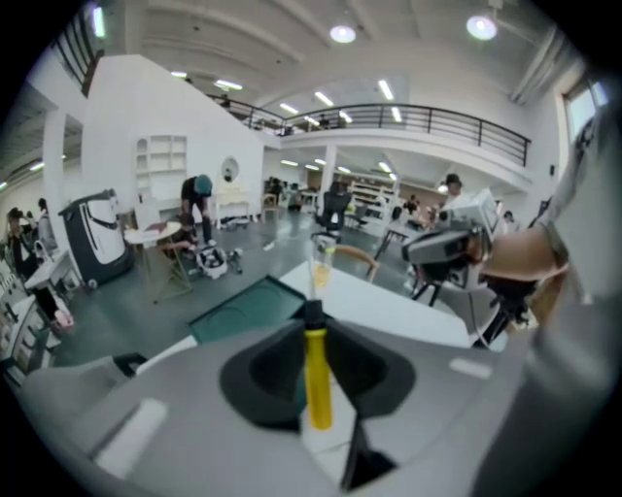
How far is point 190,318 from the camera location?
96.3 cm

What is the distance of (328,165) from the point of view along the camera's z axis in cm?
391.1

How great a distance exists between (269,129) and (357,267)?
614.5cm

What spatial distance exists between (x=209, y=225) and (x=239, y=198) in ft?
4.123

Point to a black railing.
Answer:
(438, 122)

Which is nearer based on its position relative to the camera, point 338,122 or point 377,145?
point 377,145

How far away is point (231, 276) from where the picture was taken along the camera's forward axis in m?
1.561

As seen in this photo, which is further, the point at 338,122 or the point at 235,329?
the point at 338,122

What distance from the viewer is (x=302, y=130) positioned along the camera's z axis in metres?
4.971

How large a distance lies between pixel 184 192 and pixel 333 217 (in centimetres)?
228.1

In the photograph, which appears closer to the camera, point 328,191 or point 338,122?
point 328,191

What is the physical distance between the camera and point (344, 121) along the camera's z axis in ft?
11.853

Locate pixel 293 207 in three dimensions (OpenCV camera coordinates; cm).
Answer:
(-71.1, -159.8, 538.2)

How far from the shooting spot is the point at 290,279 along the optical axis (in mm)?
525

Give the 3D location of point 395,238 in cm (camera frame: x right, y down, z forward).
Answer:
(255.9, -34.5, 415.9)

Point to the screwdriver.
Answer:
[317, 379]

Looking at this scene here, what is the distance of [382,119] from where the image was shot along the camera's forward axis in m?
2.959

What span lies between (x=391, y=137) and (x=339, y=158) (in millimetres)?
3216

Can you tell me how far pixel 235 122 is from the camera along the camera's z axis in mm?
2384
